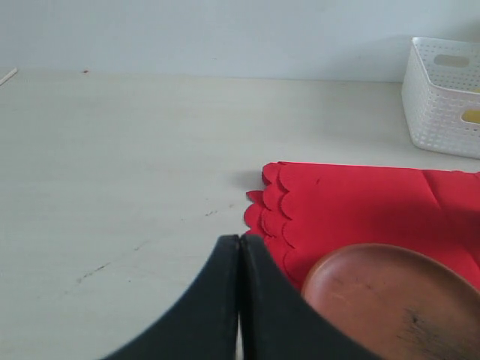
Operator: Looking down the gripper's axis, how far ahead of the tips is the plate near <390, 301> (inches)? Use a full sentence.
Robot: For the fingertips to be even with the plate near <390, 301>, the arm must advance 5.2 inches.
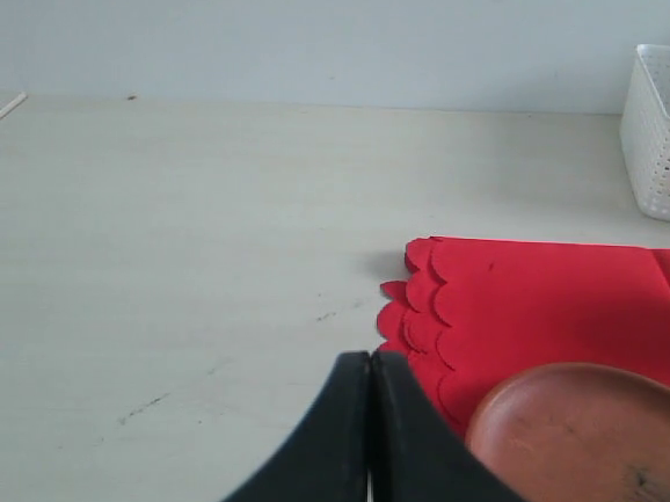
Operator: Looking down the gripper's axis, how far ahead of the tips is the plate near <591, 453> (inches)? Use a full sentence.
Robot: For the fingertips to be even with the plate near <591, 453>, the arm must advance 5.2 inches.
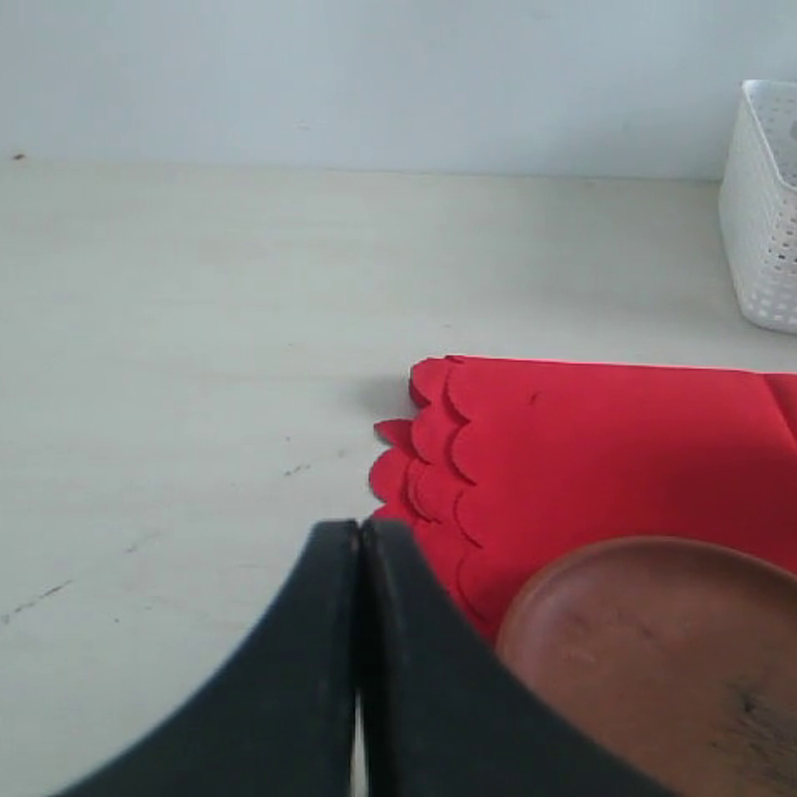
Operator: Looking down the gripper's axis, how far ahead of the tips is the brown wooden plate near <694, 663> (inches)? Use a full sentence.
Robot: For the fingertips to be even with the brown wooden plate near <694, 663>, the arm must advance 5.2 inches.
